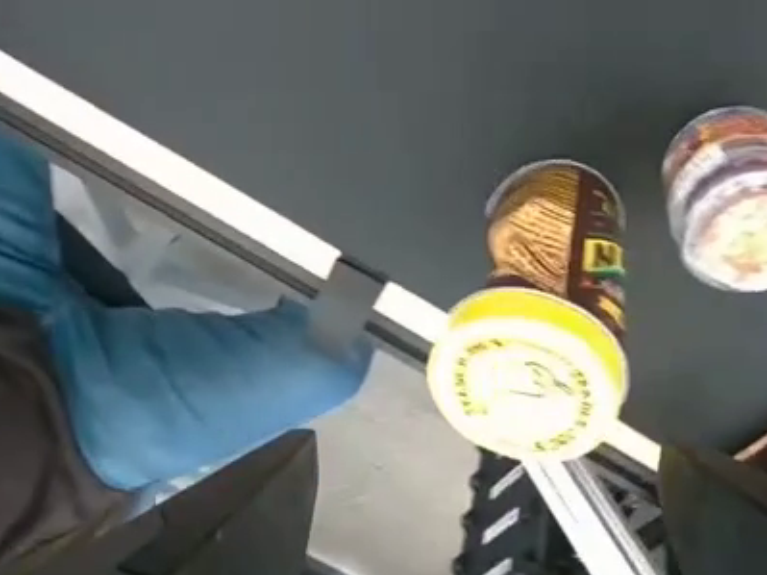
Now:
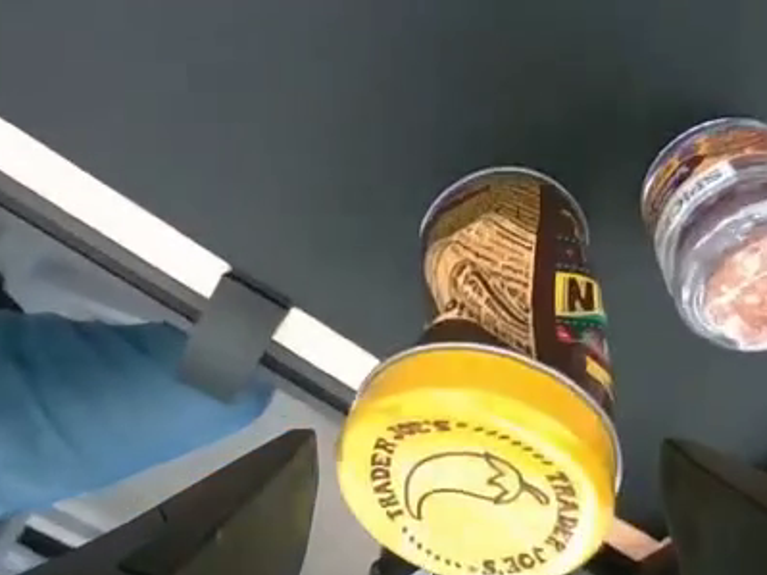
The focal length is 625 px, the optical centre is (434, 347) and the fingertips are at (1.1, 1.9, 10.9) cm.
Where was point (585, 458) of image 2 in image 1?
[600, 367]
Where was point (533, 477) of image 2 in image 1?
[562, 376]
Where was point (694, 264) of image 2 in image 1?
[692, 224]
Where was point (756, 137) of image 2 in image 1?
[746, 123]
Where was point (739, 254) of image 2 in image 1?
[724, 215]
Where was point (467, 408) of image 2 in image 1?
[516, 330]
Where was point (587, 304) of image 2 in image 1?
[609, 262]
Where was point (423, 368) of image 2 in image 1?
[486, 303]
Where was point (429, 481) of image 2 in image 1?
[492, 385]
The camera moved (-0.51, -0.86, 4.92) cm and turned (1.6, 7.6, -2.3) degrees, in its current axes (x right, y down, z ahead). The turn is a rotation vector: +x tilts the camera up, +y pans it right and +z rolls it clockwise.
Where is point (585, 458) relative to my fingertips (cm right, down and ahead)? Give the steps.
In image 1: (600, 367)
Lens distortion: small
With the camera's turn undone = (600, 367) rotated by (-1.6, -7.6, 2.3) degrees = (513, 389)
Shift in x = 513 - 585 = -72 px
Pixels from centre = 513 - 434 = 79 px
Depth = (focal length · move right - pixels from centre · move ahead) / shift = (625 · (-0.51) - 79 · 4.92) / (-72) = (-318.75 - 388.68) / (-72) = -707.43 / (-72) = 9.8 cm
Right of the camera = (x - centre x) · depth / focal length = (585 - 434) · 9.8 / 625 = 2.4 cm
Down from the camera = (y - centre y) · depth / focal length = (458 - 347) · 9.8 / 625 = 1.7 cm
Offset = (right, down, depth) - fingertips = (2.4, 1.7, 9.8) - (1.1, 1.9, 10.9) = (1.3, -0.2, -1.1) cm
Would closing now pinch that exact spot? yes
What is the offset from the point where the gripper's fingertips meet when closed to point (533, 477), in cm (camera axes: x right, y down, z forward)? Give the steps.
In image 1: (562, 376)
Lens distortion: small
With the camera's turn undone = (562, 376) rotated by (-1.6, -7.6, 2.3) degrees = (476, 396)
Shift in y = 396 - 477 = -81 px
Pixels from centre = 396 - 347 = 49 px
Depth = (focal length · move down - pixels from centre · move ahead) / shift = (625 · (-0.86) - 49 · 4.92) / (-81) = (-537.5 - 241.08) / (-81) = -778.58 / (-81) = 9.6 cm
Right of the camera = (x - centre x) · depth / focal length = (533 - 434) · 9.6 / 625 = 1.5 cm
Down from the camera = (y - centre y) · depth / focal length = (477 - 347) · 9.6 / 625 = 2.0 cm
Offset = (right, down, depth) - fingertips = (1.5, 2.0, 9.6) - (1.1, 1.9, 10.9) = (0.4, 0.1, -1.3) cm
Would closing now pinch that exact spot? yes
